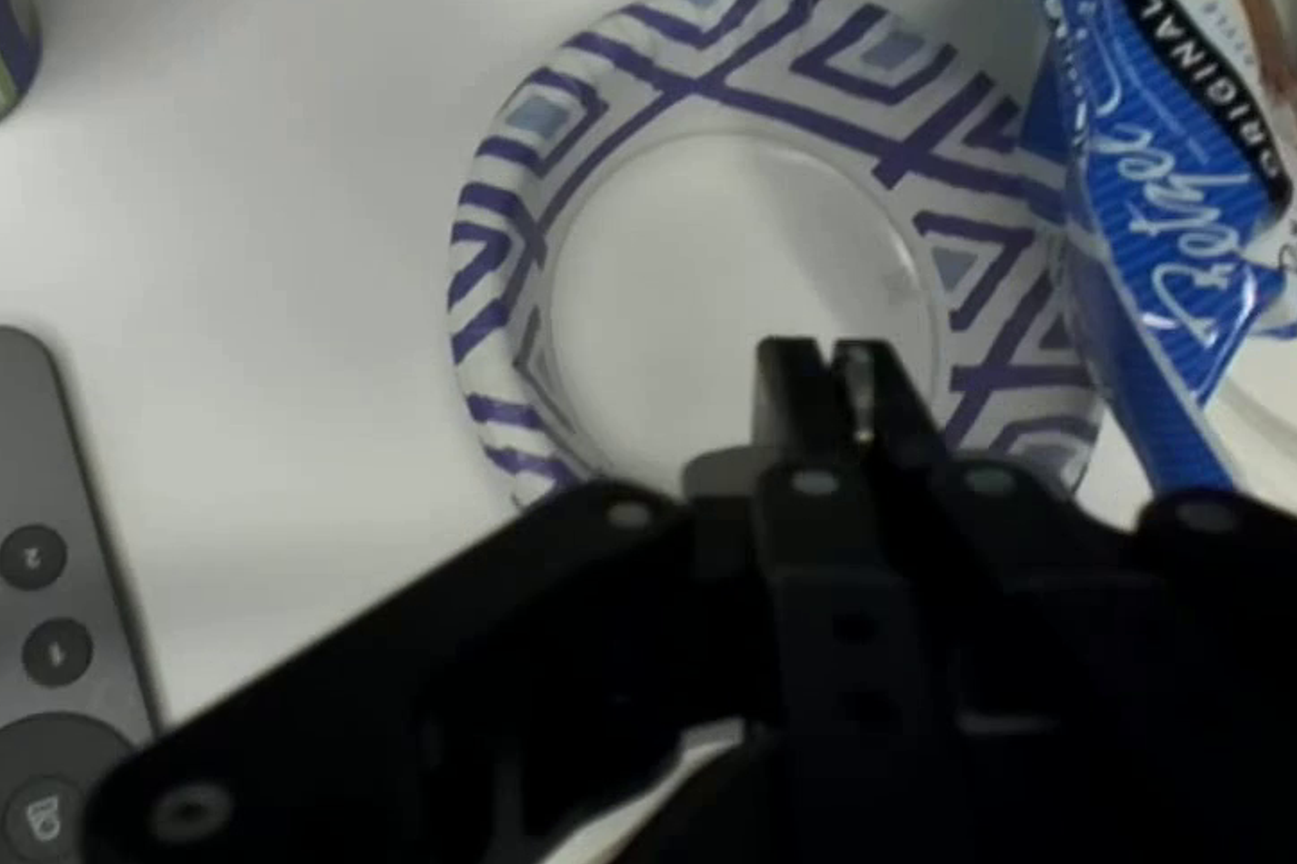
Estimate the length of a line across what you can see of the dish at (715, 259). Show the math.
Physical size: about 14.0 cm
Edges: (452, 249), (1034, 228)
Apparent size = sqrt((1034 - 452)^2 + (249 - 228)^2) = 582 px
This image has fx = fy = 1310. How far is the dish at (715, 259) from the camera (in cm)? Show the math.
Distance from the camera = focal length * physical size / apparent size = 1310 * 14.0 / 582 = 31.5 cm
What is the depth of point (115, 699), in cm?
25.9
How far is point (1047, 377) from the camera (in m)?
0.303
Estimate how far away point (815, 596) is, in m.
0.102
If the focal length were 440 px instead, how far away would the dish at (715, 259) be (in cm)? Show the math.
Distance from the camera = focal length * physical size / apparent size = 440 * 14.0 / 582 = 10.6 cm
